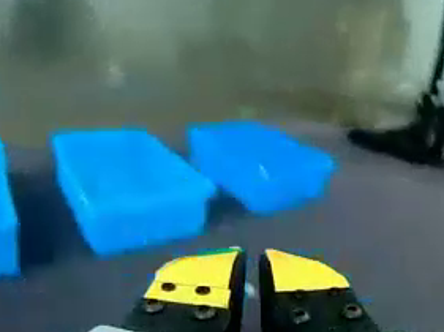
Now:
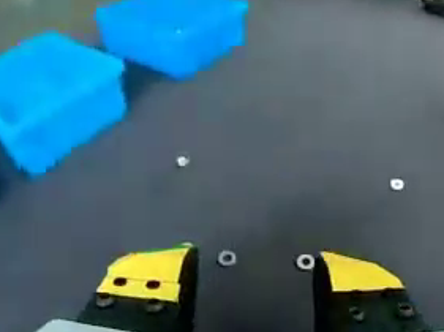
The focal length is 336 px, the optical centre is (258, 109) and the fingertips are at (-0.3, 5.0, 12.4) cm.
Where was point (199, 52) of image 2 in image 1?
[280, 194]
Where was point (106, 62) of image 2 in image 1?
[200, 181]
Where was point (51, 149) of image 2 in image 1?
[123, 239]
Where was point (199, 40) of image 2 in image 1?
[282, 181]
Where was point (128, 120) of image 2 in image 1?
[204, 240]
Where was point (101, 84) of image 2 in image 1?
[187, 199]
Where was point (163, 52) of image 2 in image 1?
[246, 184]
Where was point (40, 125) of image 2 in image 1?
[118, 213]
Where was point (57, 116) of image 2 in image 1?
[138, 212]
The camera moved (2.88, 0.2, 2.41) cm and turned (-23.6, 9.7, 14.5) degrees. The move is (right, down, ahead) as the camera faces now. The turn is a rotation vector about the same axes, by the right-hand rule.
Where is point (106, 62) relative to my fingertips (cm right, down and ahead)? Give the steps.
Same point in image 1: (200, 181)
Lens distortion: too large to triangulate
Depth ≈ 26.9 cm
Right of the camera ≈ -13.2 cm
Down from the camera ≈ -4.1 cm
From the fingertips = (right, down, depth) − fingertips = (-13.2, -4.1, 26.9) − (-0.3, 5.0, 12.4) = (-12.9, -9.1, 14.5) cm
Is that point where the fingertips would close? no
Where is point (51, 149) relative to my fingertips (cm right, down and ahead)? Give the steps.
Same point in image 1: (123, 239)
Lens distortion: too large to triangulate
Depth ≈ 22.9 cm
Right of the camera ≈ -16.5 cm
Down from the camera ≈ 3.2 cm
From the fingertips = (right, down, depth) − fingertips = (-16.5, 3.2, 22.9) − (-0.3, 5.0, 12.4) = (-16.2, -1.8, 10.5) cm
Is that point where the fingertips would close? no
